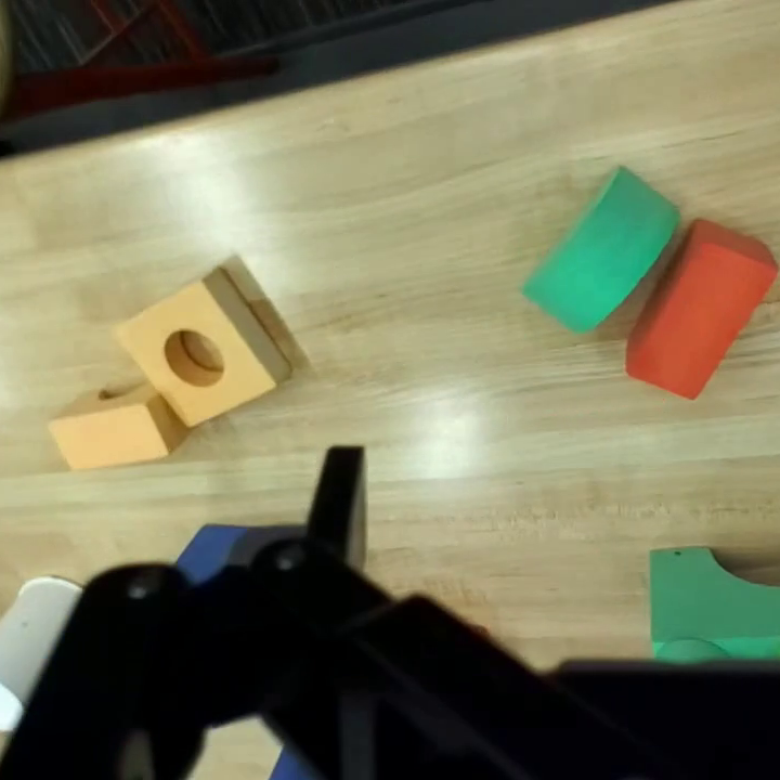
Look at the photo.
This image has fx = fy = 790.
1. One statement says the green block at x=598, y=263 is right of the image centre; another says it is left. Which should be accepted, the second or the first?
the first
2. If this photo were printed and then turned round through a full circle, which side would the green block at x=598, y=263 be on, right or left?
right
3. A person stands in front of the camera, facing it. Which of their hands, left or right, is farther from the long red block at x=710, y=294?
right
